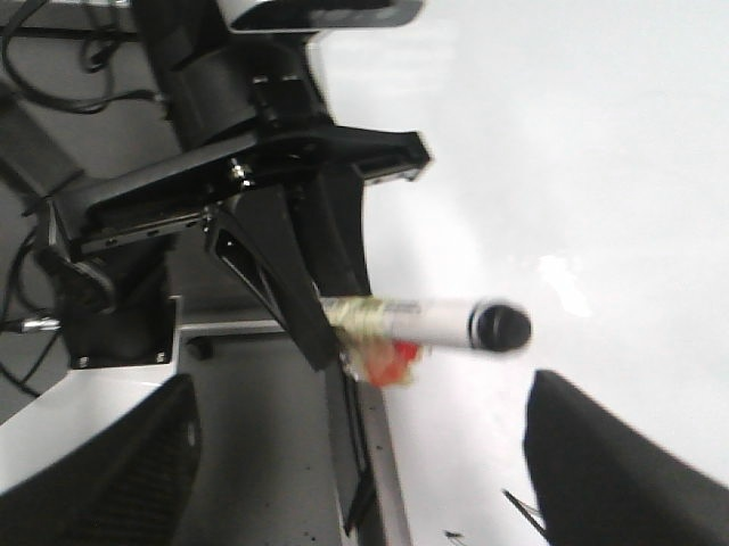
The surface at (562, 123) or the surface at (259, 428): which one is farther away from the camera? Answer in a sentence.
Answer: I'd go with the surface at (259, 428).
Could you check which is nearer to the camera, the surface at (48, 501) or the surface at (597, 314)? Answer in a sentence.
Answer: Pretty sure it's the surface at (48, 501).
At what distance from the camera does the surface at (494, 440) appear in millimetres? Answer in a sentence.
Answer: It's about 391 millimetres away.
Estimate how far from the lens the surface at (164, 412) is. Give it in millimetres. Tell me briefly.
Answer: Close to 95 millimetres.
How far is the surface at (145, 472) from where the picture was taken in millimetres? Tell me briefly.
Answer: Depth: 85 millimetres.
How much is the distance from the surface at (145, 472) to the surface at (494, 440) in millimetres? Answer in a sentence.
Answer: They're about 344 millimetres apart.
